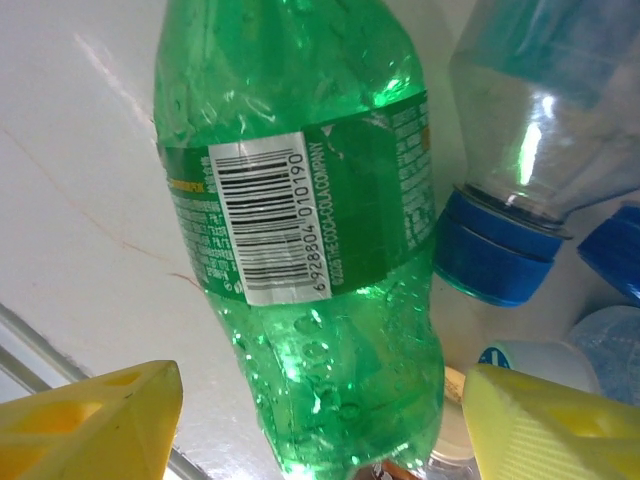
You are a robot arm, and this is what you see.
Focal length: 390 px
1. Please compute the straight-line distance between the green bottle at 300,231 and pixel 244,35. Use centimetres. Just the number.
3.3
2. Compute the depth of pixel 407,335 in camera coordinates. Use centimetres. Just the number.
8.9
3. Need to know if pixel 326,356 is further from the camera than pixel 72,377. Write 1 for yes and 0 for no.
0
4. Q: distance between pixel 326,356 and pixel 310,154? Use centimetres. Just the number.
4.2
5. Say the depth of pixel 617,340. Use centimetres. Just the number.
12.8
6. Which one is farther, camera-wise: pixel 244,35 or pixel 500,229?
pixel 500,229
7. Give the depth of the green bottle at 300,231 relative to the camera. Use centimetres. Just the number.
6.8
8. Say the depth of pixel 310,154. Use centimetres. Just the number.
6.4
